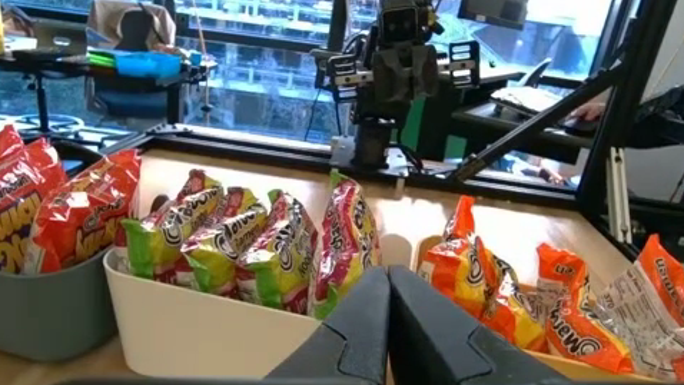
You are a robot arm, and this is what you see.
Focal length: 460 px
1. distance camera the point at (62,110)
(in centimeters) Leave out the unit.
308.1
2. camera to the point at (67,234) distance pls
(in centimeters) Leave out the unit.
27.7
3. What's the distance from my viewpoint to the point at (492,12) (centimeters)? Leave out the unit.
110.2
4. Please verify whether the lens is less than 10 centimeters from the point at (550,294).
No
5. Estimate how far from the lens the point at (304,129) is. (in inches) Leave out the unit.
128.7
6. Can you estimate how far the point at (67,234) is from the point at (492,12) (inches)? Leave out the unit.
42.3
